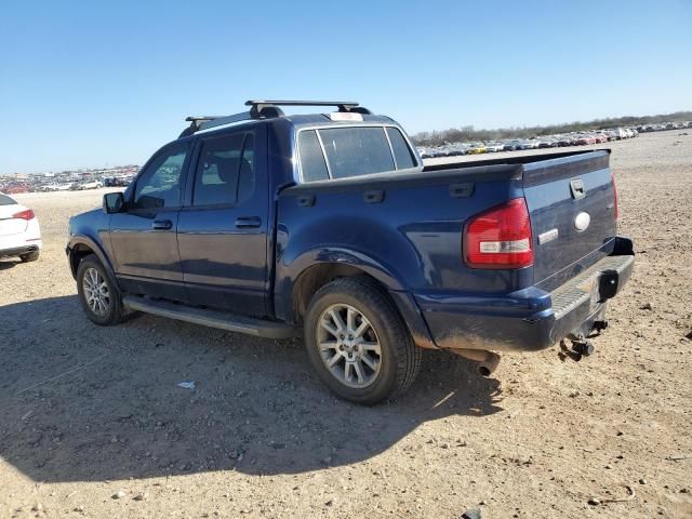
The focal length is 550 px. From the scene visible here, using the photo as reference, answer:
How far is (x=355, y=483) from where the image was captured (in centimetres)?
299

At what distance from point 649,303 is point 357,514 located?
3971mm

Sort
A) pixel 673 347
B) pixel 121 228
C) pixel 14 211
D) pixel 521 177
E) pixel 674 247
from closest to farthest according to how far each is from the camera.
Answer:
1. pixel 521 177
2. pixel 673 347
3. pixel 121 228
4. pixel 674 247
5. pixel 14 211

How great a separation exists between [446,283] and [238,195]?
1.96 metres

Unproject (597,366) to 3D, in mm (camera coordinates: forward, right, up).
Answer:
(4141, 1889, -800)

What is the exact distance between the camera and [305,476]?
310cm

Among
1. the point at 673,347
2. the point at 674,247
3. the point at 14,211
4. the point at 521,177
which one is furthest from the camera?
the point at 14,211

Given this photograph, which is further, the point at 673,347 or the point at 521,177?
the point at 673,347

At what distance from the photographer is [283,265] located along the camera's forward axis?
13.2 ft

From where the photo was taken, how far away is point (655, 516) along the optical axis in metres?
2.54

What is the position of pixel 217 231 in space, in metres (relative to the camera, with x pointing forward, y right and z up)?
(4.46, -1.04, 0.22)

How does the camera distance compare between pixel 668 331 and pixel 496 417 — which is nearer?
pixel 496 417

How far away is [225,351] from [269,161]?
1.90m

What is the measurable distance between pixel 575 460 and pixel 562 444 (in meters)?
0.16

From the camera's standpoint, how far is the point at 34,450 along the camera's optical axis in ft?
11.8

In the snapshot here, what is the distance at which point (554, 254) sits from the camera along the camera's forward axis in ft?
11.0

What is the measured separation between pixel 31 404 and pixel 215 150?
247 centimetres

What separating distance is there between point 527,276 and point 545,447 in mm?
1004

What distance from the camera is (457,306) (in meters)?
3.18

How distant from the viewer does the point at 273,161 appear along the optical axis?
163 inches

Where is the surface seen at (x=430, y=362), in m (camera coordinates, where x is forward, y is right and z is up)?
(4.38, 0.68, -0.82)

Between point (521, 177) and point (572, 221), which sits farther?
point (572, 221)

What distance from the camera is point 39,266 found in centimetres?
1037
